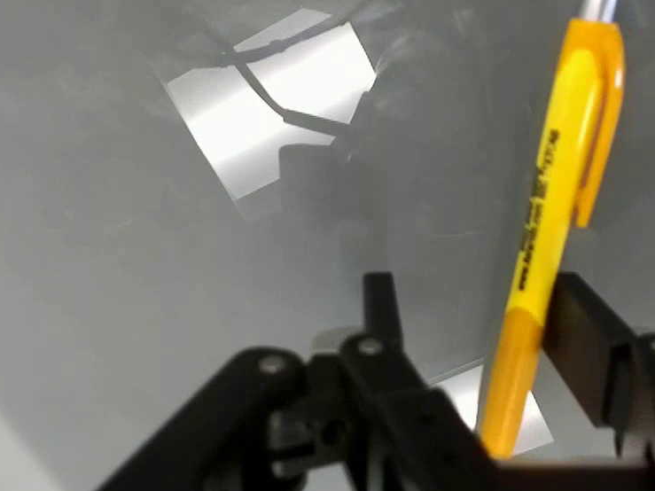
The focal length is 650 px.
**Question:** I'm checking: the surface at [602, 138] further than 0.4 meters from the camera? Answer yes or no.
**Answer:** No.

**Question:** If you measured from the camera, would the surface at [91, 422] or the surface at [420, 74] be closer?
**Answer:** The surface at [420, 74].

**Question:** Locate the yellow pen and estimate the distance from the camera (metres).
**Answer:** [566, 143], 0.138 meters

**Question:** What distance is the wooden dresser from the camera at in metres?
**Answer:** Not in this picture.

